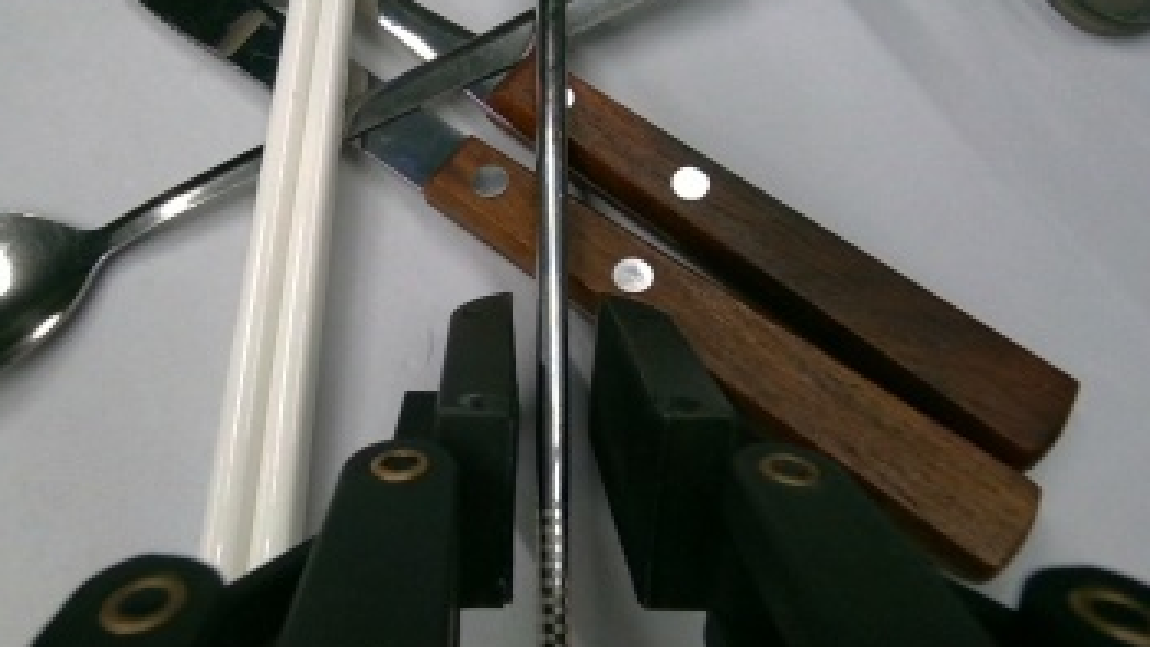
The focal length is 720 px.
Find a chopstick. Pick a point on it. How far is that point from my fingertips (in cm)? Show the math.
Where the fingertips would meet: at (538, 340), depth: about 11.2 cm
Chopstick: at (254, 520), depth: about 10.3 cm
Forward = object depth - fingertip depth = 10.3 - 11.2 = -0.9 cm
Right of the fingertips: about -4.2 cm
Down from the fingertips: about 2.5 cm
Distance = sqrt(forward^2 + right^2 + down^2) = sqrt((-0.9)^2 + (-4.2)^2 + 2.5^2) = 5.0 cm
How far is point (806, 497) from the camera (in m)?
0.061
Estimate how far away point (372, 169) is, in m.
0.127
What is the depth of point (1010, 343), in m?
0.099
